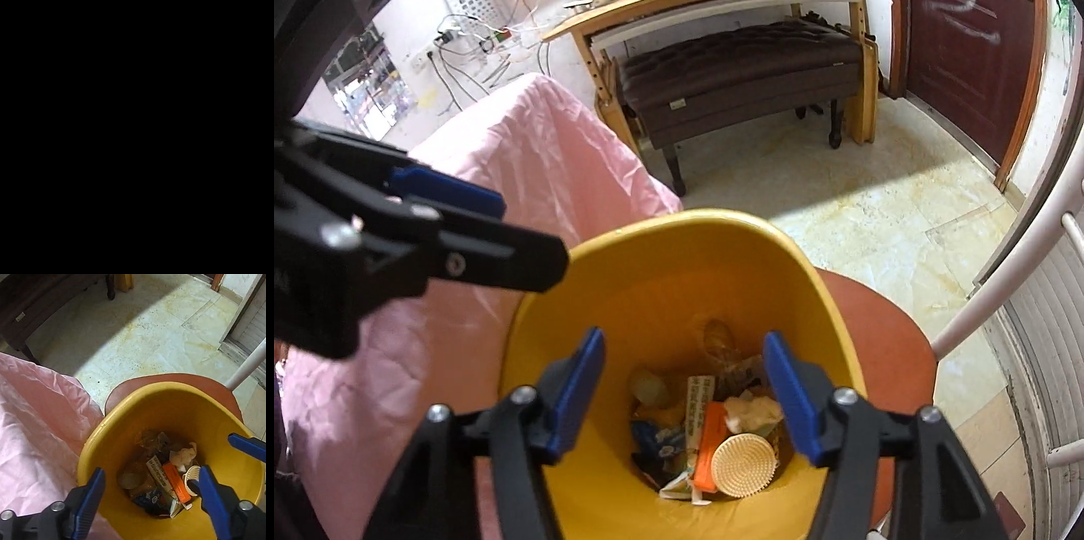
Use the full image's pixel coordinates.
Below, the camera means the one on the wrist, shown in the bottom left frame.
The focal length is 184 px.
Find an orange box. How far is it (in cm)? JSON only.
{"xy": [176, 483], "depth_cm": 36.9}
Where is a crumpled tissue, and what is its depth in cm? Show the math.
Pixel: (184, 455)
Endpoints: (172, 464), (197, 453)
Size in pixels = sqrt((197 - 172)**2 + (464 - 453)**2) = 27 px
Physical size ~ 5.7 cm
Depth = focal length * physical size / size in pixels = 184 * 5.7 / 27 = 38.8 cm
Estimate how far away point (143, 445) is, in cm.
37.1
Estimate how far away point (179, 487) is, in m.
0.368
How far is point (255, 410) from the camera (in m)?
0.916
